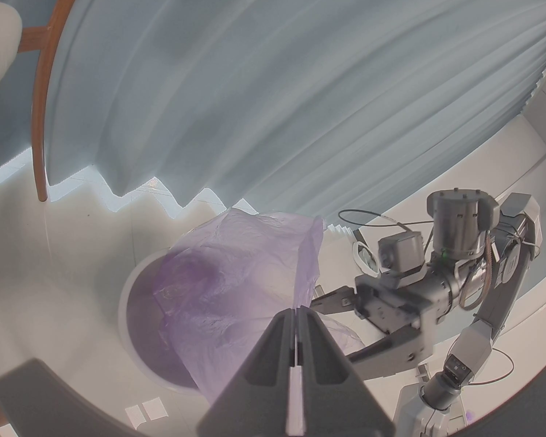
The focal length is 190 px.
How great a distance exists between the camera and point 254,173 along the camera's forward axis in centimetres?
73.1

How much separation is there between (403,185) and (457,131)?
651 millimetres

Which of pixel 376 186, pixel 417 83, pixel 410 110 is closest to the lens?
pixel 417 83

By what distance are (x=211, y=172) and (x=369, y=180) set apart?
0.944 m

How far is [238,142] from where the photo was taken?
51.0cm

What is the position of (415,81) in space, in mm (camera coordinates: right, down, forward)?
(486, -481, 451)

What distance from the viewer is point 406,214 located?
1.914 meters

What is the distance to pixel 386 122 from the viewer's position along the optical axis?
0.621 meters

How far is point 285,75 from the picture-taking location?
0.382 metres

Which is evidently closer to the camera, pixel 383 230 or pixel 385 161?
pixel 385 161

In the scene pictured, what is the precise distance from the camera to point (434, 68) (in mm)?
402

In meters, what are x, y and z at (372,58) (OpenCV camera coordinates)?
(0.279, -0.469, 0.399)

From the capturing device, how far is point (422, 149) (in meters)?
0.926

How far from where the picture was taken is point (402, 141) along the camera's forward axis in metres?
0.775

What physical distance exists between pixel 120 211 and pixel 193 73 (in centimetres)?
42.9

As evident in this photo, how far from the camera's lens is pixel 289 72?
377mm

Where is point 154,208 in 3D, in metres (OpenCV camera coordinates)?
(-0.406, -0.033, 0.595)

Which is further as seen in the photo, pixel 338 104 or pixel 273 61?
pixel 338 104

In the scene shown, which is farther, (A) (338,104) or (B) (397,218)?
(B) (397,218)

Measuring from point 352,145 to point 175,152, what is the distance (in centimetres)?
64.4

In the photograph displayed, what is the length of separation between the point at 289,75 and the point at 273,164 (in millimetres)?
340

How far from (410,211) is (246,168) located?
207.4cm

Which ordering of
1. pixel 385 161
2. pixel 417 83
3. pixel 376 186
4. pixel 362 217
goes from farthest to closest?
pixel 362 217
pixel 376 186
pixel 385 161
pixel 417 83
